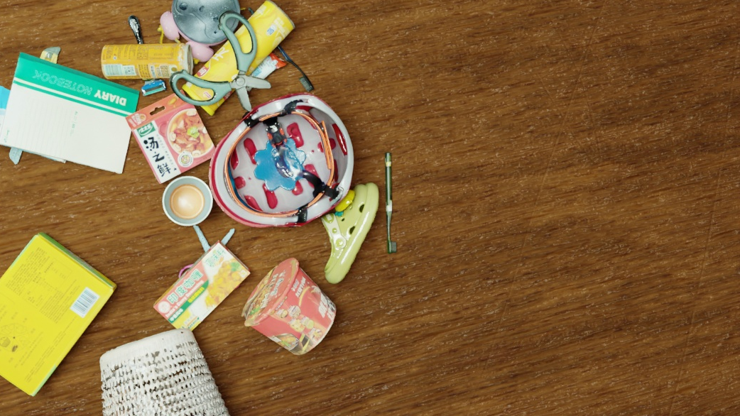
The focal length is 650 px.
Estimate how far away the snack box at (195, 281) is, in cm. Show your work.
Opposite edges: (167, 321), (235, 255)
Actual span parallel to the image plane ≈ 16.0 cm
Span in the image = √((235 − 167)² + (321 − 255)²) = 95 px
Depth = focal length × actual span / span in the image = 650 × 16.0 / 95 = 109.5 cm
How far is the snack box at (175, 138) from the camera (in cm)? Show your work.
Opposite edges: (154, 102), (189, 169)
Actual span parallel to the image plane ≈ 12.9 cm
Span in the image = √((189 − 154)² + (169 − 102)²) = 76 px
Depth = focal length × actual span / span in the image = 650 × 12.9 / 76 = 110.3 cm
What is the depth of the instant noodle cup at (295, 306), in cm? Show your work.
Opposite edges: (260, 281), (320, 341)
Actual span parallel to the image plane ≈ 14.4 cm
Span in the image = √((320 − 260)² + (341 − 281)²) = 85 px
Depth = focal length × actual span / span in the image = 650 × 14.4 / 85 = 110.1 cm
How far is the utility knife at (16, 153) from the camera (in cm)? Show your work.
Opposite edges: (48, 47), (52, 160)
Actual span parallel to the image plane ≈ 19.2 cm
Span in the image = √((52 − 48)² + (160 − 47)²) = 113 px
Depth = focal length × actual span / span in the image = 650 × 19.2 / 113 = 110.4 cm
